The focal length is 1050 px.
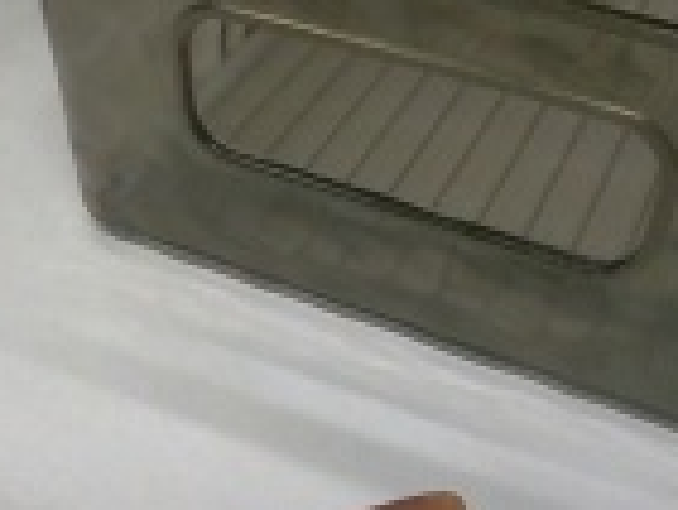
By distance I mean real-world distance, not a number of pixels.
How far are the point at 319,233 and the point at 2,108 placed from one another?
109 millimetres

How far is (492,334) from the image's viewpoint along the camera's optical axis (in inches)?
7.53

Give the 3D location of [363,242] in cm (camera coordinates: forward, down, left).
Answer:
(19.2, -0.2, -0.4)

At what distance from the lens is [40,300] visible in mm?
211

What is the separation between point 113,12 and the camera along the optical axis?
0.596 feet

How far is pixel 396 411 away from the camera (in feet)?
0.623

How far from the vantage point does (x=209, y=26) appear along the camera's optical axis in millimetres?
182

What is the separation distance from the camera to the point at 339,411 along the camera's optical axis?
190 millimetres

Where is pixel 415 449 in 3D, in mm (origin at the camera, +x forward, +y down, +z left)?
(184, 34, -13)

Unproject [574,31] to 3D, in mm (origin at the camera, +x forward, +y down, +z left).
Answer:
(144, -31, -32)

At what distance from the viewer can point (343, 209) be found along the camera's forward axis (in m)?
0.188

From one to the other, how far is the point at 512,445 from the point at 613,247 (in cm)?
5.4

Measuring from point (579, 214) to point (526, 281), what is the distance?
0.166 ft

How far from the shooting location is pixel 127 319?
20.7cm

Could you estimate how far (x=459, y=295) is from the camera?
0.620 ft

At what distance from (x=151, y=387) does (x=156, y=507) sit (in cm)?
2.7

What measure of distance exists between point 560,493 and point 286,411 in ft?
0.165
